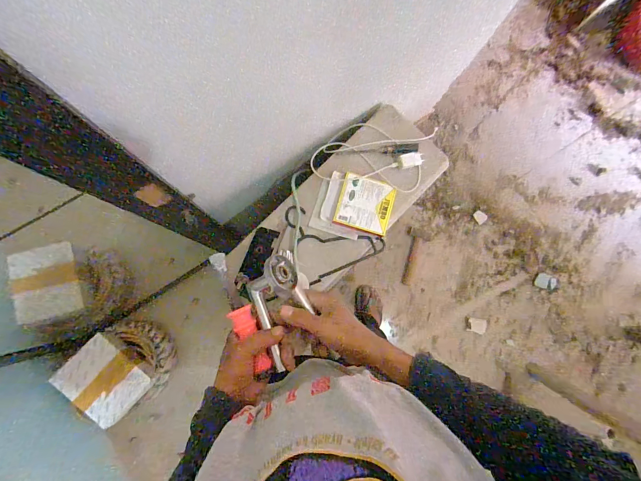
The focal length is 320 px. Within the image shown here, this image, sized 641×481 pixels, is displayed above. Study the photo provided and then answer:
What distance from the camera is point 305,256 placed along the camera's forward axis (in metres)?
0.780

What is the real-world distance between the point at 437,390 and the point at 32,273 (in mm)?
1077

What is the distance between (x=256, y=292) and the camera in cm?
44.0

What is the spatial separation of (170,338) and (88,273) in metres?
0.341

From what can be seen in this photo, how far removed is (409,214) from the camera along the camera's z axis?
1291 mm

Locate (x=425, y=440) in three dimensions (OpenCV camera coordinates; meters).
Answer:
(0.099, 0.189, 0.302)

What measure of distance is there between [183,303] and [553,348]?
144.9 centimetres

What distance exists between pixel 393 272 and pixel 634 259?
998 mm

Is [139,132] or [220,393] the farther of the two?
[139,132]

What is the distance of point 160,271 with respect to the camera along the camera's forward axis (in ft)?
3.911

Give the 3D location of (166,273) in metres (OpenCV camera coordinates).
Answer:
(-0.582, 0.125, 1.209)

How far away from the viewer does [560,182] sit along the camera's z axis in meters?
1.372

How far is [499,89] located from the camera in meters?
1.471

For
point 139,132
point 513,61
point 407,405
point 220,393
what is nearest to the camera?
point 407,405

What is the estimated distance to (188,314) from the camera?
1.195 meters

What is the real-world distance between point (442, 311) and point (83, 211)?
1.329m

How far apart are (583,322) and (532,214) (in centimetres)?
46.7

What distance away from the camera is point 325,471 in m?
0.247

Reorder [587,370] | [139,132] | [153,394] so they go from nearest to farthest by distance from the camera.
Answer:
[139,132], [153,394], [587,370]

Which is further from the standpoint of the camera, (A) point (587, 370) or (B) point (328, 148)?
(A) point (587, 370)

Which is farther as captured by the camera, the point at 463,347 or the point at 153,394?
the point at 463,347

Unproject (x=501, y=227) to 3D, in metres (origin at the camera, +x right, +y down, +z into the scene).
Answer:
(0.751, -0.055, 1.333)

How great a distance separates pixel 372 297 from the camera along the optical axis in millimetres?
1243
